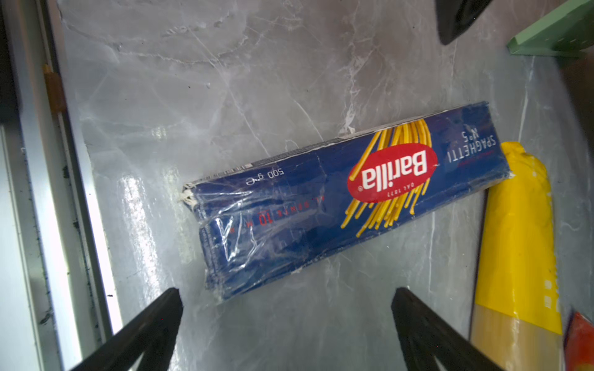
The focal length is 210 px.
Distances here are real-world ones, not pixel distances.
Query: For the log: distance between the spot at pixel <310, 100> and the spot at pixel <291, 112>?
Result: Measured in 3D, the distance from the spot at pixel <310, 100> to the spot at pixel <291, 112> is 2.1 cm.
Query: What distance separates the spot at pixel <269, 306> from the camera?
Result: In camera coordinates, the spot at pixel <269, 306> has a depth of 14.8 cm.
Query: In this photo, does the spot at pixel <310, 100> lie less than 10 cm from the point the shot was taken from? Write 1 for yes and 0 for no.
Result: 0
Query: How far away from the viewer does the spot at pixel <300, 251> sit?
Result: The spot at pixel <300, 251> appears at a camera distance of 12.2 cm.
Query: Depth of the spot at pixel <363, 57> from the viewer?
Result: In this image, the depth of the spot at pixel <363, 57> is roughly 20.9 cm.
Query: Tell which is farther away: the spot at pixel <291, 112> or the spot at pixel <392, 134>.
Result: Checking the spot at pixel <291, 112> against the spot at pixel <392, 134>, the farther from the camera turns out to be the spot at pixel <291, 112>.
